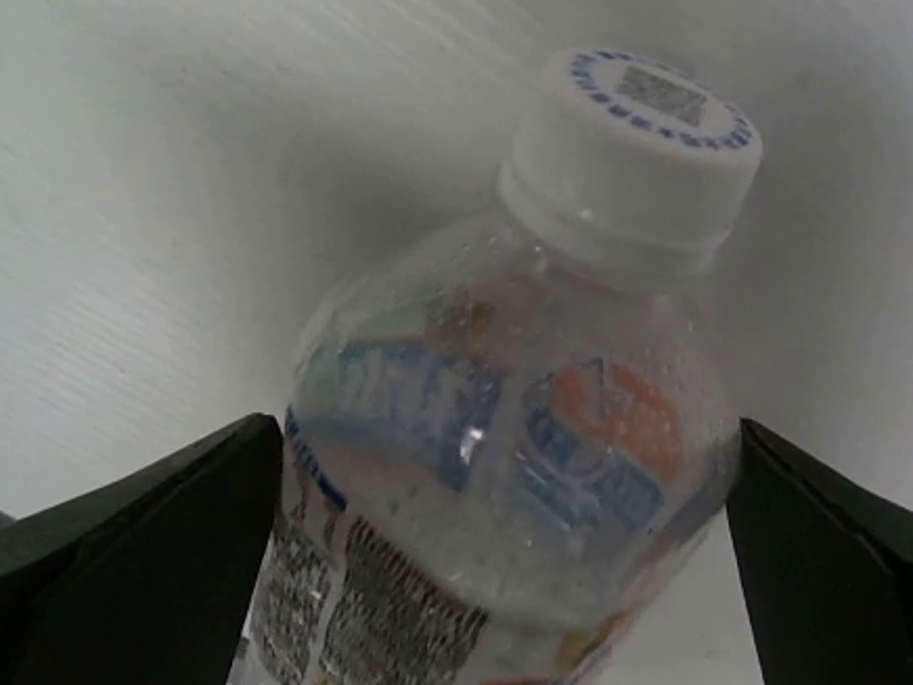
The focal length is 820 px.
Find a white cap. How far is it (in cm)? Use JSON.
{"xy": [631, 164], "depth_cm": 11.7}
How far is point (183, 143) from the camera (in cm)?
15.3
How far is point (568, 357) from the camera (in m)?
0.110
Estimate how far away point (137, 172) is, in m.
0.159
